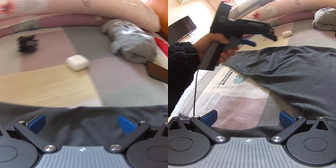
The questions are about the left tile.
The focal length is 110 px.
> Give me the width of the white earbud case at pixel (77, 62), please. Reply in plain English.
It measures about 0.058 metres.
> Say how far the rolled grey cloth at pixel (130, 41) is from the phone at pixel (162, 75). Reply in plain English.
The distance is about 0.162 metres.
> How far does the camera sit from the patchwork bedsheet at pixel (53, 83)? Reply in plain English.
Maybe 0.252 metres.
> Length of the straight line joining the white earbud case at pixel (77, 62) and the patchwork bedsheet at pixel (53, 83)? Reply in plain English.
Straight line: 0.081 metres.
